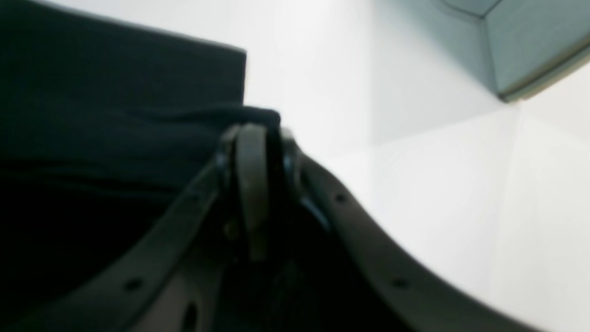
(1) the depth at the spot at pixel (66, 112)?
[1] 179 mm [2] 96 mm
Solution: 1
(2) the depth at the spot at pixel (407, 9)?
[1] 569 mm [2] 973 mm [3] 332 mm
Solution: 3
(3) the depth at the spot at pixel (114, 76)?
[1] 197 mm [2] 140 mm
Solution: 1
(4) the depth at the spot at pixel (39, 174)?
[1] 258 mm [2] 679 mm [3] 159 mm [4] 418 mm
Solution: 3
